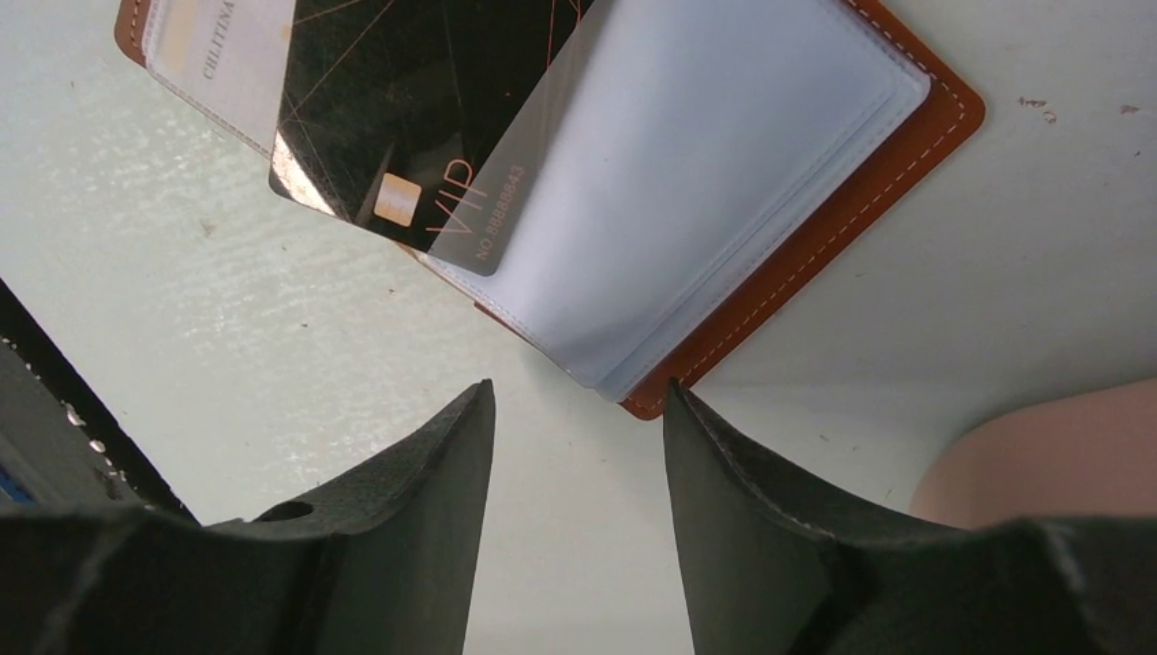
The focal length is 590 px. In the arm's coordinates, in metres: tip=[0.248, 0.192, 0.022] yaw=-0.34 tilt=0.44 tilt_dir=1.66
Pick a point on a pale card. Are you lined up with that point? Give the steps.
Pale card: pixel (218, 56)
Where the gripper would land: (578, 391)
Offset right in the picture ≈ -0.079 m
Offset up in the picture ≈ 0.077 m
Picture right, in the arm's axes = (cos(yaw), sin(yaw)) = (cos(-0.34), sin(-0.34)) = (0.943, -0.333)
Picture up, in the arm's axes = (-sin(yaw), cos(yaw)) = (0.333, 0.943)
Move = offset right * picture right + offset up * picture up = -0.079 * (0.943, -0.333) + 0.077 * (0.333, 0.943) = (-0.049, 0.099) m
Target = tip + move = (0.248, 0.192) + (-0.049, 0.099) = (0.199, 0.291) m
Distance to move = sqrt((-0.049)^2 + 0.099^2) = 0.110 m
Lined up (within 0.02 m)? 0.110 >= 0.02, so no
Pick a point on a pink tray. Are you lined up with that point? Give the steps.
Pink tray: pixel (1064, 450)
Where the gripper would land: (578, 391)
Offset right in the picture ≈ 0.105 m
Offset up in the picture ≈ 0.006 m, after correcting for the viewing angle (in raw pixels, the point is below the landing spot)
Picture right, in the arm's axes = (cos(yaw), sin(yaw)) = (cos(-0.34), sin(-0.34)) = (0.943, -0.333)
Picture up, in the arm's axes = (-sin(yaw), cos(yaw)) = (0.333, 0.943)
Move = offset right * picture right + offset up * picture up = 0.105 * (0.943, -0.333) + 0.006 * (0.333, 0.943) = (0.101, -0.029) m
Target = tip + move = (0.248, 0.192) + (0.101, -0.029) = (0.349, 0.163) m
Distance to move = sqrt(0.101^2 + (-0.029)^2) = 0.105 m
Lined up (within 0.02 m)? 0.105 >= 0.02, so no
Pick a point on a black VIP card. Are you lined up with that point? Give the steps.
Black VIP card: pixel (397, 97)
Where the gripper would land: (578, 391)
Offset right in the picture ≈ -0.038 m
Offset up in the picture ≈ 0.070 m
Picture right, in the arm's axes = (cos(yaw), sin(yaw)) = (cos(-0.34), sin(-0.34)) = (0.943, -0.333)
Picture up, in the arm's axes = (-sin(yaw), cos(yaw)) = (0.333, 0.943)
Move = offset right * picture right + offset up * picture up = -0.038 * (0.943, -0.333) + 0.070 * (0.333, 0.943) = (-0.013, 0.079) m
Target = tip + move = (0.248, 0.192) + (-0.013, 0.079) = (0.235, 0.271) m
Distance to move = sqrt((-0.013)^2 + 0.079^2) = 0.080 m
Lined up (within 0.02 m)? 0.080 >= 0.02, so no
